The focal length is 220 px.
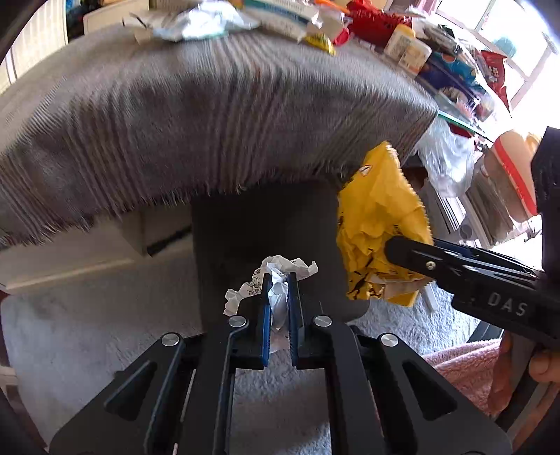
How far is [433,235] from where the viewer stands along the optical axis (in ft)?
1.78

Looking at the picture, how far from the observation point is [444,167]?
340mm

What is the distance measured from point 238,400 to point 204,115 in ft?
1.53

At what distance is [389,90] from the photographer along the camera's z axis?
174 mm

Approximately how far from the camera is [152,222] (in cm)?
37.9

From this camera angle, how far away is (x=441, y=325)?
49.0 centimetres

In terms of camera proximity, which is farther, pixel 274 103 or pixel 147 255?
pixel 147 255

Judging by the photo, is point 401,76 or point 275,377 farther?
point 275,377

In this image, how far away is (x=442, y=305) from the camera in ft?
1.71

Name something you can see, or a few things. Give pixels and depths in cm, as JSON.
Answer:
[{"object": "crumpled white paper scrap", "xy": [277, 269], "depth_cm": 12.4}, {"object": "dark bin", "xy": [265, 224], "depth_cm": 24.6}]

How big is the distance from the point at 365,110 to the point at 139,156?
0.22m

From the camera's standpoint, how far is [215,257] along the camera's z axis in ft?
0.71

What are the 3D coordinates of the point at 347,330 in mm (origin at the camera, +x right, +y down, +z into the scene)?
(26, 41, 74)

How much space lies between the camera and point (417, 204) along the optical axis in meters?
0.12

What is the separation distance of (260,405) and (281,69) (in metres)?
0.52

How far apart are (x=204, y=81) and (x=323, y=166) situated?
185 mm

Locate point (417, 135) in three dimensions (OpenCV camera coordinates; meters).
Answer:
(0.199, -0.132, 0.248)

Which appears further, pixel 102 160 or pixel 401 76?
pixel 401 76
